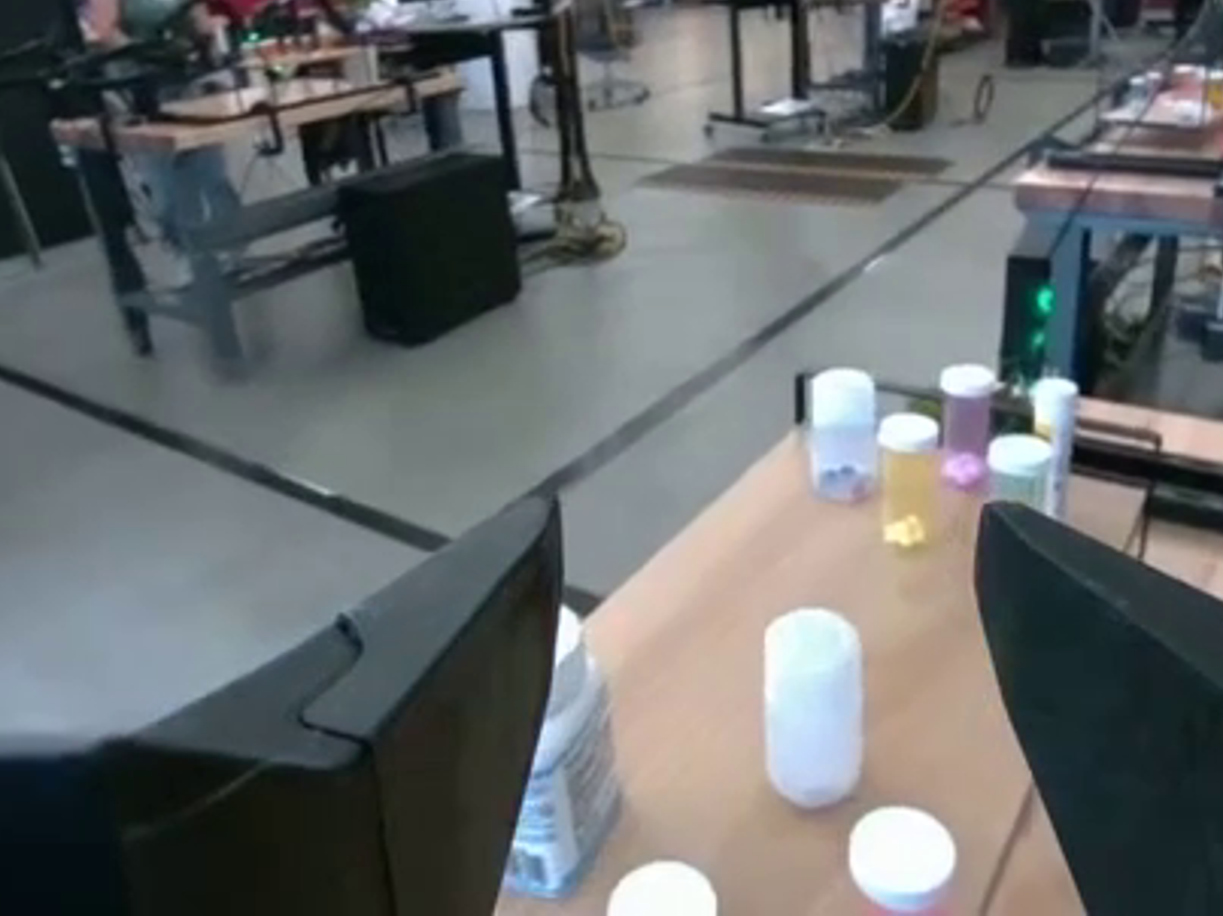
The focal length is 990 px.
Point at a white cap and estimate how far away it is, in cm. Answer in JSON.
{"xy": [896, 844], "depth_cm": 24.8}
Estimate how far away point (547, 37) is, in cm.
446.4
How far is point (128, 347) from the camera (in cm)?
359.1
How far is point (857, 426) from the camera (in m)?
0.508
